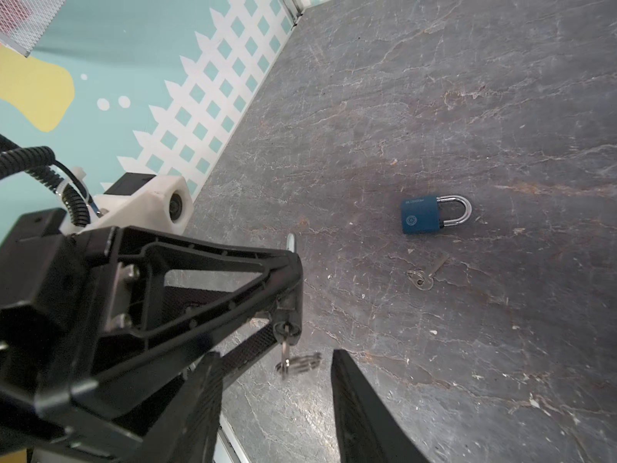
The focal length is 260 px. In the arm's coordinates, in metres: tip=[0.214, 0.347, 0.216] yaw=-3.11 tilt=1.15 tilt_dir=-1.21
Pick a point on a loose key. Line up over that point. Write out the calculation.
Loose key: pixel (424, 276)
Going straight down, the gripper lands at: (406, 386)
Offset right in the image ≈ 0.042 m
Offset up in the image ≈ 0.087 m
Image right, in the arm's axes = (cos(yaw), sin(yaw)) = (cos(-3.11), sin(-3.11)) = (-1.000, -0.032)
Image up, in the arm's axes = (-sin(yaw), cos(yaw)) = (0.032, -1.000)
Move = offset right × image right + offset up × image up = 0.042 × (-1.000, -0.032) + 0.087 × (0.032, -1.000) = (-0.039, -0.088) m
New position = tip + move = (0.214, 0.347) + (-0.039, -0.088) = (0.175, 0.259) m
Distance to move = √((-0.039)² + (-0.088)²) = 0.096 m
Already lined up (within 0.02 m)? 0.096 ≥ 0.02, so no
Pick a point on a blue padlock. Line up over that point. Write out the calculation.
Blue padlock: pixel (420, 214)
Going straight down, the gripper lands at: (406, 386)
Offset right in the image ≈ 0.056 m
Offset up in the image ≈ 0.143 m
Image right, in the arm's axes = (cos(yaw), sin(yaw)) = (cos(-3.11), sin(-3.11)) = (-1.000, -0.032)
Image up, in the arm's axes = (-sin(yaw), cos(yaw)) = (0.032, -1.000)
Move = offset right × image right + offset up × image up = 0.056 × (-1.000, -0.032) + 0.143 × (0.032, -1.000) = (-0.051, -0.145) m
New position = tip + move = (0.214, 0.347) + (-0.051, -0.145) = (0.163, 0.202) m
Distance to move = √((-0.051)² + (-0.145)²) = 0.154 m
Already lined up (within 0.02 m)? 0.154 ≥ 0.02, so no
